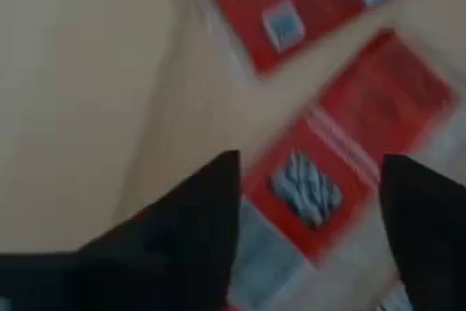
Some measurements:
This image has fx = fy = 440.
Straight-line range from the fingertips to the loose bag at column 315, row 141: 56 mm.
